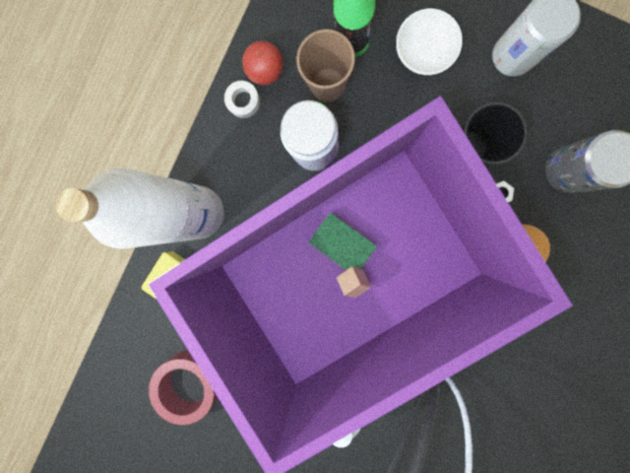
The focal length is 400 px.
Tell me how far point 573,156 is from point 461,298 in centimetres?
24.8

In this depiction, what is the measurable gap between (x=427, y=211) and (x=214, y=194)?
1.134 feet

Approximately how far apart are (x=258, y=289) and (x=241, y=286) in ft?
0.094

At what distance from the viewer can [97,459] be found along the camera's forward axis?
27.30 inches

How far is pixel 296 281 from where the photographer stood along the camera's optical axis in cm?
65.4

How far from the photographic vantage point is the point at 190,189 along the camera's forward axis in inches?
21.38

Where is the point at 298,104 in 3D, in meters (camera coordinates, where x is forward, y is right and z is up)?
(0.510, -0.021, 0.169)

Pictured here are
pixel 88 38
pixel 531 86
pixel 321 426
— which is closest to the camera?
pixel 321 426

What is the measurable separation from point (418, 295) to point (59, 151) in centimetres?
135.3

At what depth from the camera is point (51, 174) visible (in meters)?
1.390

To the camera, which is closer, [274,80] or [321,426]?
[321,426]

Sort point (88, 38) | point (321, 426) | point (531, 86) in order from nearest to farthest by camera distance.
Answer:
1. point (321, 426)
2. point (531, 86)
3. point (88, 38)

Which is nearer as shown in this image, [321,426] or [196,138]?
[321,426]

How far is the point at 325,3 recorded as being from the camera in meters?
0.636

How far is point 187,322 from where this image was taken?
449mm

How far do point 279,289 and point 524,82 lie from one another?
509mm

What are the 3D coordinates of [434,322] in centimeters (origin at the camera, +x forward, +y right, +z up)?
(55.6, 16.8, -12.1)

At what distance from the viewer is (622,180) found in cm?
51.2

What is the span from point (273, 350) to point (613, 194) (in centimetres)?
59.2

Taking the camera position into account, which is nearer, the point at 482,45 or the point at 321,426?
the point at 321,426

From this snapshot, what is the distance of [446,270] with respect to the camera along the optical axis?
637 millimetres

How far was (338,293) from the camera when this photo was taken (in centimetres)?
65.0

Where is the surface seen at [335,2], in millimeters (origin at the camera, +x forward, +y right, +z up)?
(525, 27, 309)
